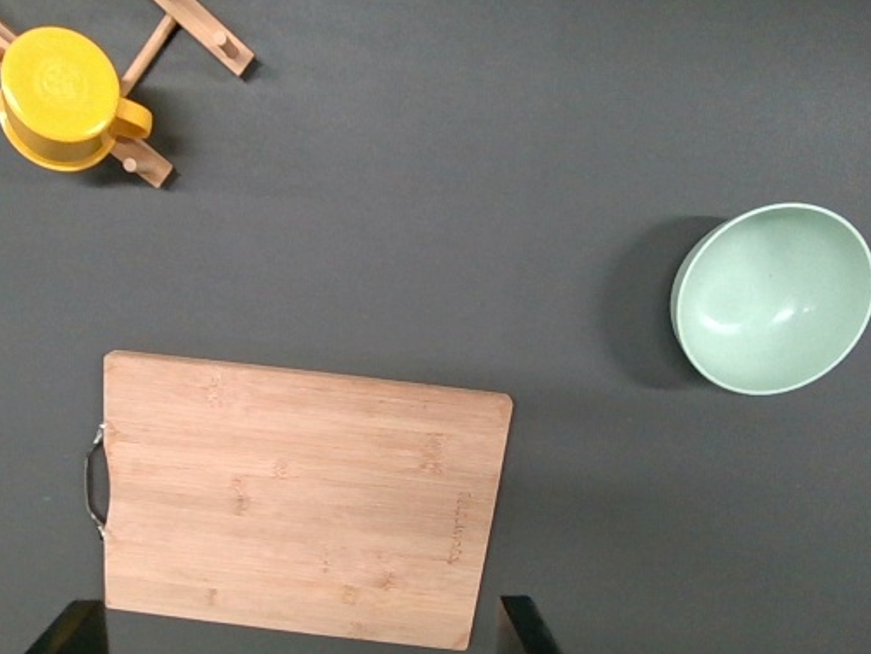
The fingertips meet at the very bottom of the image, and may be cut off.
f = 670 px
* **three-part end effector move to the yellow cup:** left 159 millimetres; up 212 millimetres; forward 247 millimetres
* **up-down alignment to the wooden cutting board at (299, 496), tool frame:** down 62 millimetres
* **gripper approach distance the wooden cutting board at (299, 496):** 392 millimetres
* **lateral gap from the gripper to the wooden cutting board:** left 30 millimetres
